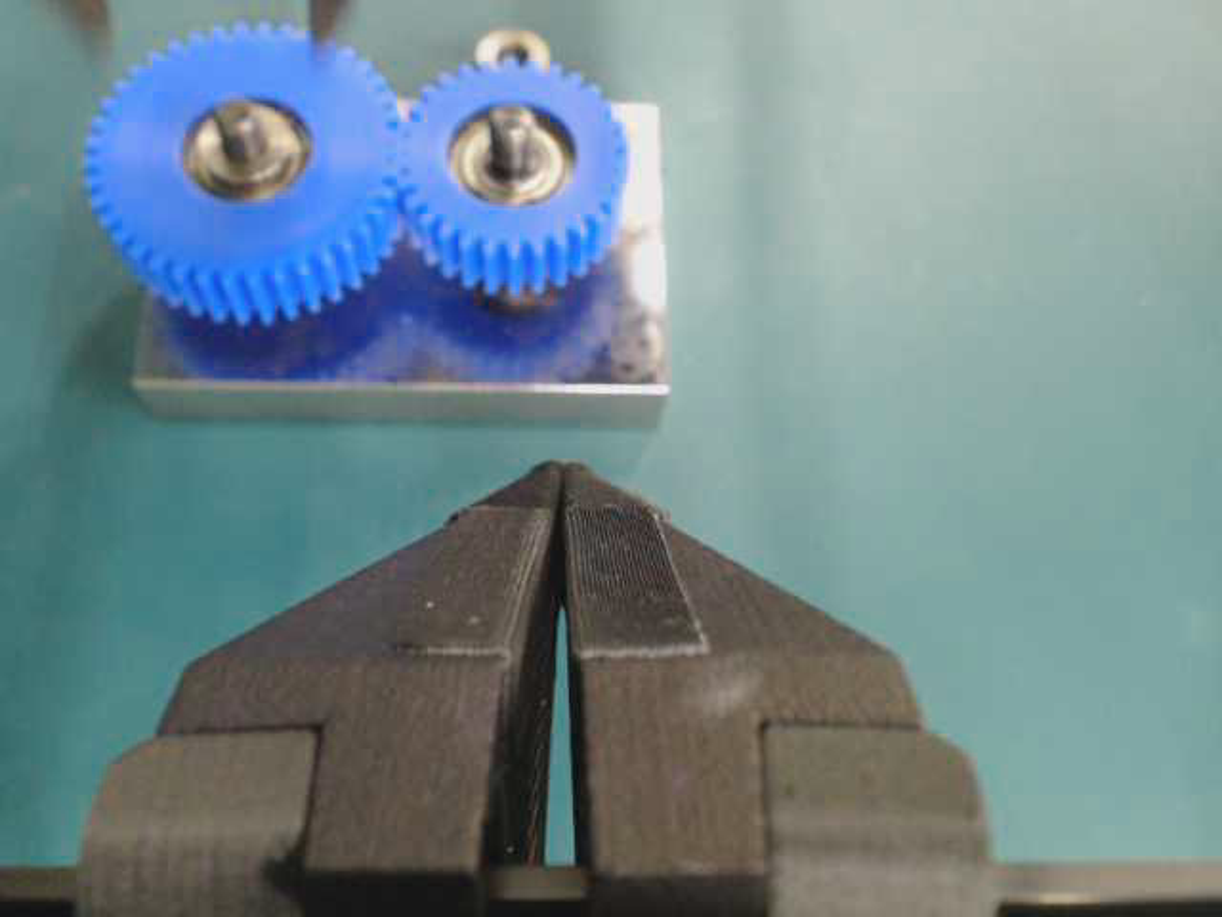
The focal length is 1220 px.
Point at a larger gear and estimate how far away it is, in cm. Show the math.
Pixel: (264, 258)
Endpoints: (86, 174), (396, 174)
Apparent size = 396 - 86 = 310 px
Real size: about 7.9 cm
Depth = focal length * real size / apparent size = 1220 * 7.9 / 310 = 31.1 cm
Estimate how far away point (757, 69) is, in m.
0.413
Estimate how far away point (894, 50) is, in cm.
41.9
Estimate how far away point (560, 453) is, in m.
0.352
